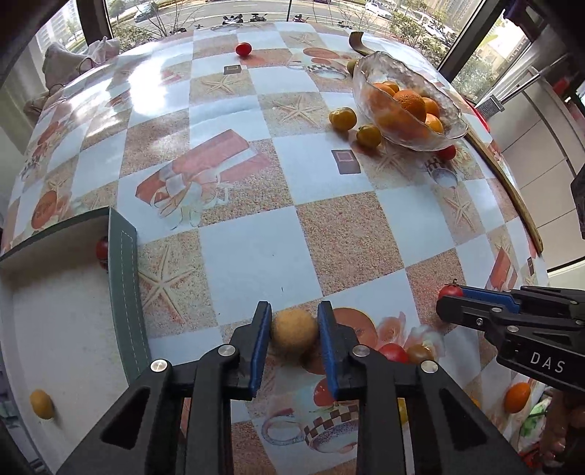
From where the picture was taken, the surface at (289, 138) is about 0.169m away.
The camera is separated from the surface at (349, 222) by 0.156m.
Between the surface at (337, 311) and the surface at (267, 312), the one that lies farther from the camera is the surface at (337, 311).
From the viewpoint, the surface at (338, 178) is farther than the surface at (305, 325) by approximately 0.051m.
